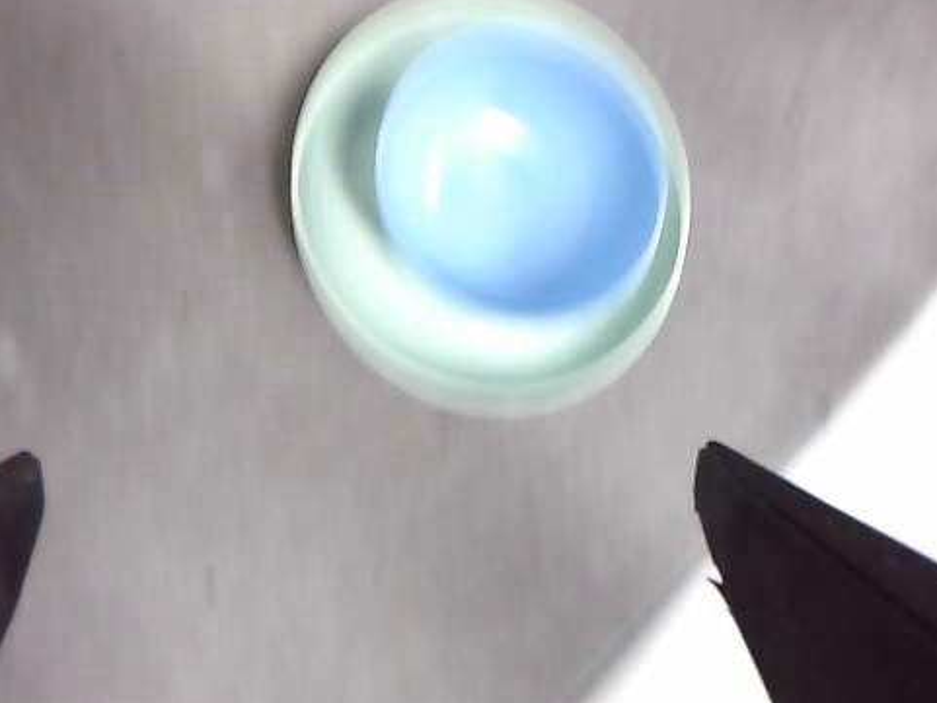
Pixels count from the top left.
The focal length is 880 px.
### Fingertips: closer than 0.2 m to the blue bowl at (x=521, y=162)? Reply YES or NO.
NO

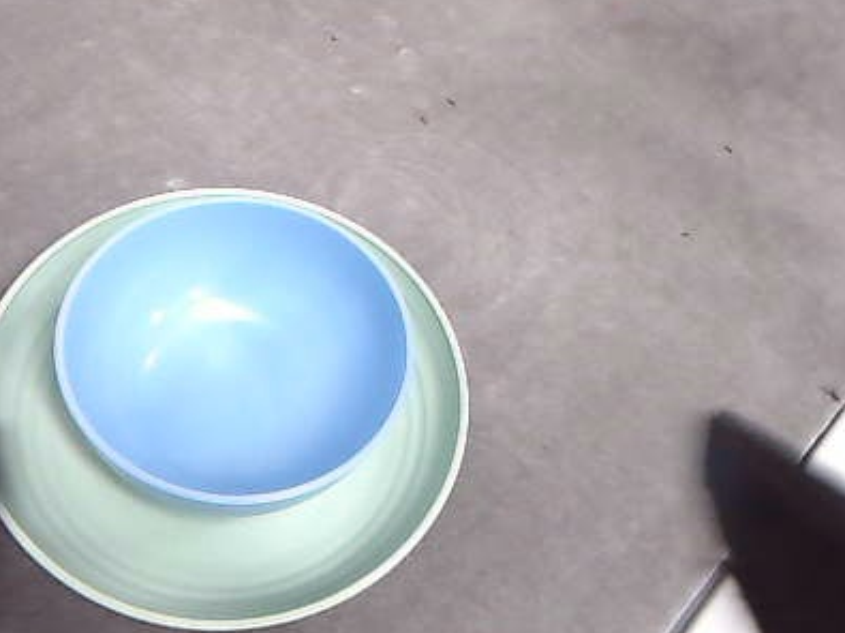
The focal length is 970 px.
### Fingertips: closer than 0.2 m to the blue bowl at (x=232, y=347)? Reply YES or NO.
NO

